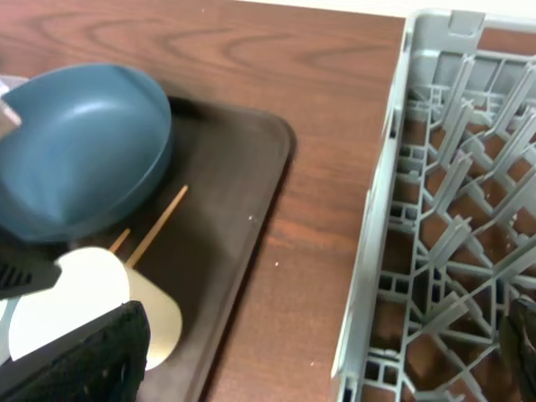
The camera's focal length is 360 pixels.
Can you tell how far the blue bowl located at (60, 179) is from the camera?
Answer: It's about 0.37 m away.
Which side would I find the blue bowl on relative to my fingers, left or right?
Answer: Left, no doubt.
